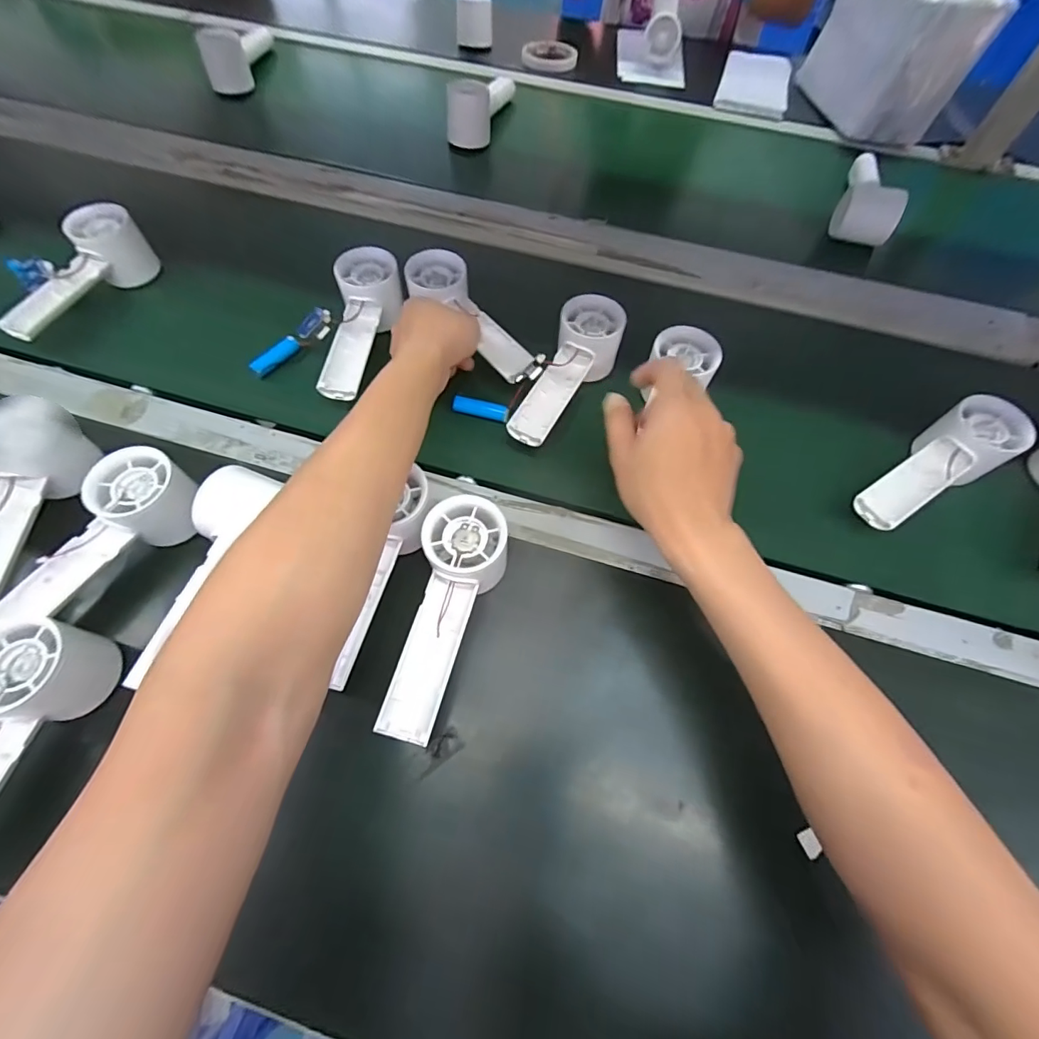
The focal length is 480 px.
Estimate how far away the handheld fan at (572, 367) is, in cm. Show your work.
Edge pixels: (606, 296), (533, 447)
Real span ≈ 15.2 cm
Apparent span = √((606 - 533)² + (447 - 296)²) = 168 px
Distance = focal length × real span / apparent span = 480 × 15.2 / 168 = 43.4 cm
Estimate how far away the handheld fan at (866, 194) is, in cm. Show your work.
Edge pixels: (874, 154), (840, 241)
Real span ≈ 11.4 cm
Apparent span = √((874 - 840)² + (241 - 154)²) = 93 px
Distance = focal length × real span / apparent span = 480 × 11.4 / 93 = 58.8 cm
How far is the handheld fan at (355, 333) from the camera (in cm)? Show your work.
Edge pixels: (373, 246), (351, 401)
Real span ≈ 14.5 cm
Apparent span = √((373 - 351)² + (401 - 246)²) = 157 px
Distance = focal length × real span / apparent span = 480 × 14.5 / 157 = 44.3 cm
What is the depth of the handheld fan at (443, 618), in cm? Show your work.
Edge pixels: (475, 495), (415, 745)
Real span ≈ 17.6 cm
Apparent span = √((475 - 415)² + (745 - 495)²) = 257 px
Distance = focal length × real span / apparent span = 480 × 17.6 / 257 = 32.9 cm
